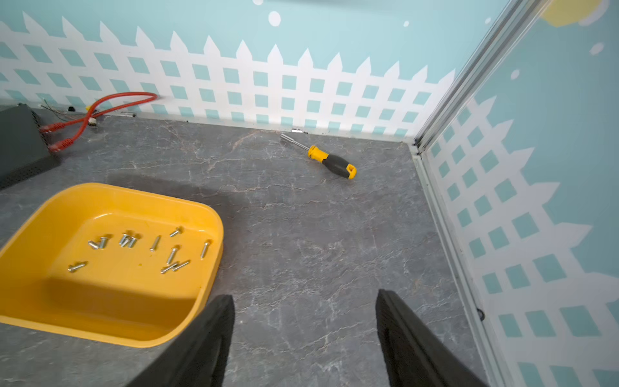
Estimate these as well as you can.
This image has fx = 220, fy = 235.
Query: How far off is the box at pixel (x=100, y=302) from whoever took this picture in inches?
Result: The camera is 11.7 in from the box at pixel (x=100, y=302).
Query: What's the distance from my viewpoint to the screws at pixel (x=155, y=242) in inches?
Result: Looks like 13.5 in.
Query: Where's the screws at pixel (x=155, y=242) relative to the claw, left or right?
Result: Confirmed: left.
Query: Estimate the left/right move needed to align the gripper with the box at pixel (x=100, y=302). Use inches.
Result: Around 11.1 in left.
